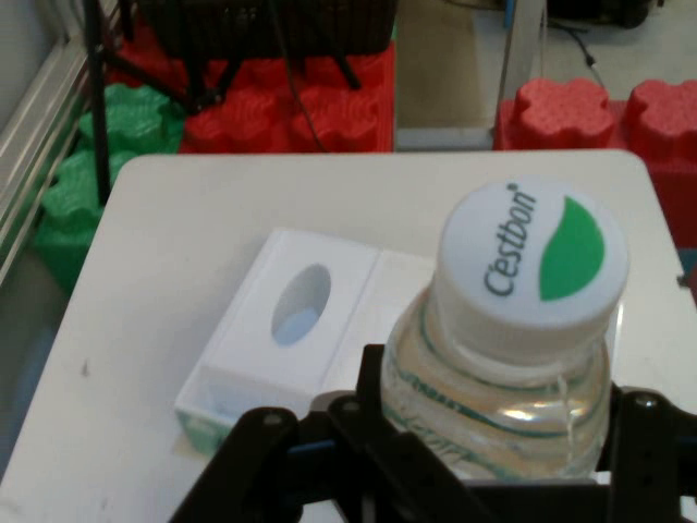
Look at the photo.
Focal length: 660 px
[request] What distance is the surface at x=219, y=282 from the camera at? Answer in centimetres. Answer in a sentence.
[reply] The distance from the camera to the surface at x=219, y=282 is 66.2 centimeters.
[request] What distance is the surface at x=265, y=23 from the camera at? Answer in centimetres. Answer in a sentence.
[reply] The distance from the camera to the surface at x=265, y=23 is 92.7 centimeters.
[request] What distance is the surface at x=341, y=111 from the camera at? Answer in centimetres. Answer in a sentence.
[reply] The distance from the camera to the surface at x=341, y=111 is 91.2 centimeters.
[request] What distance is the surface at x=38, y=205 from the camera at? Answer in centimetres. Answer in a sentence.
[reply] The distance from the camera to the surface at x=38, y=205 is 85.2 centimeters.
